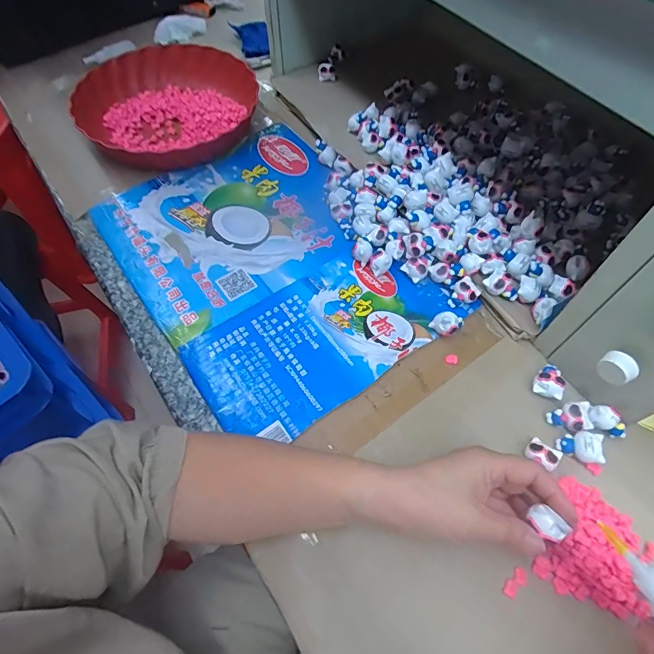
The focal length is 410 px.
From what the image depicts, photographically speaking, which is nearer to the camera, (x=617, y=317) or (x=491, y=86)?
(x=617, y=317)

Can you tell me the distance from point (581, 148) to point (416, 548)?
51.5cm

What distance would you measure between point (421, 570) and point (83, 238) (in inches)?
20.19

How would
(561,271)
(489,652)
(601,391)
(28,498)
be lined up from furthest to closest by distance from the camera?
1. (561,271)
2. (601,391)
3. (489,652)
4. (28,498)

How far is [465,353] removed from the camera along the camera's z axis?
409mm

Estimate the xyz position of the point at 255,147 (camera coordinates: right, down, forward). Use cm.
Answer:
(-10.0, -25.2, 57.4)

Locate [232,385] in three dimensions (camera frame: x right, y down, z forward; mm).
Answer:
(-91, 56, 392)

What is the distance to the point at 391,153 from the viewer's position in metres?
0.504

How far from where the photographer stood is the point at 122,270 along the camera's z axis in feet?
1.553

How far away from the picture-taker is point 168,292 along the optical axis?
0.449 m

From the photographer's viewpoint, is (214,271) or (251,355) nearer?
(251,355)

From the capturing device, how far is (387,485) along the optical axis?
29.5 cm

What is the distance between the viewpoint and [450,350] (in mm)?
409

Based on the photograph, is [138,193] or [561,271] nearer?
[561,271]

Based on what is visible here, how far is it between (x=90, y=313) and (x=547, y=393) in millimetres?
1453

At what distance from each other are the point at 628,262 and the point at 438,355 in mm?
172

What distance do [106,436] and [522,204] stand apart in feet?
1.515

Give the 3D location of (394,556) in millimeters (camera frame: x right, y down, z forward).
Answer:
(54, 184, 327)

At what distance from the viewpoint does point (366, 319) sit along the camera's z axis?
0.429 meters

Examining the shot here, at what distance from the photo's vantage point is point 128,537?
0.929 feet

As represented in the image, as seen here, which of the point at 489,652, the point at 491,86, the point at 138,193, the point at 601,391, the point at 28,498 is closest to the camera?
the point at 28,498

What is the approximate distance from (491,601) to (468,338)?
0.741 ft

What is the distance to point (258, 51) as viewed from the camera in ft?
2.262
